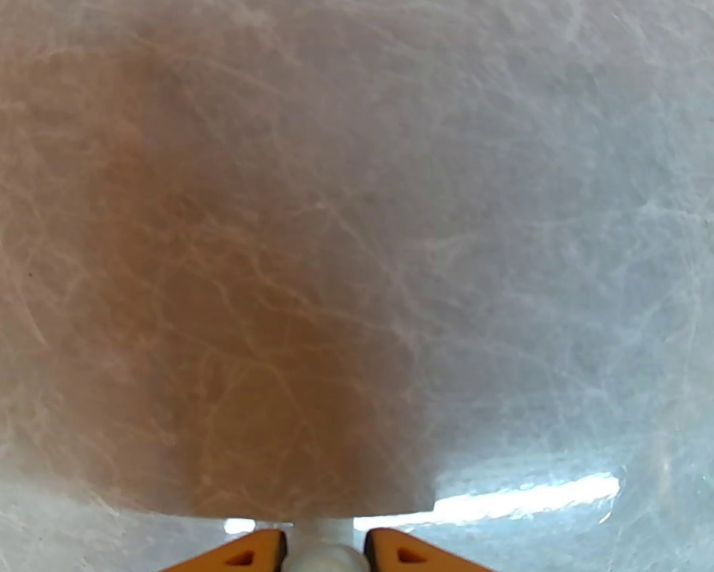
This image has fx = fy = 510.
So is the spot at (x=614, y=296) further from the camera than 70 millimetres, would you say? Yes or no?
yes
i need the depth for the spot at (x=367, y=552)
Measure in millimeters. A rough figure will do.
84 millimetres
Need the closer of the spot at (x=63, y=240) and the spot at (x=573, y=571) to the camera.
the spot at (x=63, y=240)
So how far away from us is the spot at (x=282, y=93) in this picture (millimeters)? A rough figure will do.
84 millimetres
